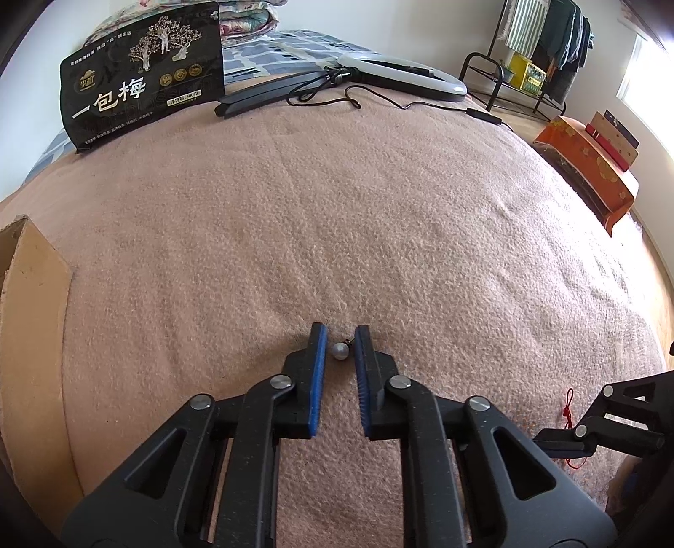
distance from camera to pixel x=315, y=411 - 7.0 centimetres
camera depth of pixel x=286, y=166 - 19.0 centimetres
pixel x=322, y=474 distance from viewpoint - 8.5 centimetres
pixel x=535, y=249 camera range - 17.3 centimetres
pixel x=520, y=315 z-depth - 13.7 centimetres
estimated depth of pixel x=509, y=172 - 23.5 centimetres
